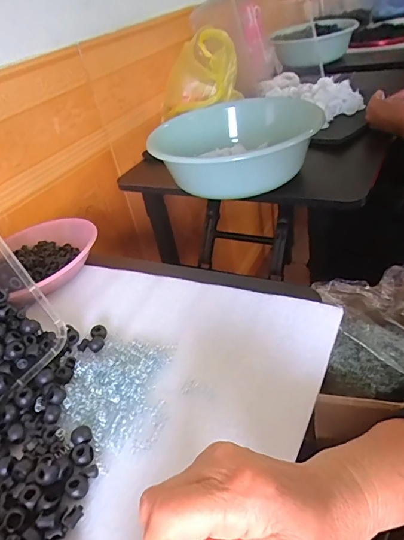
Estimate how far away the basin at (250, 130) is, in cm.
71.2
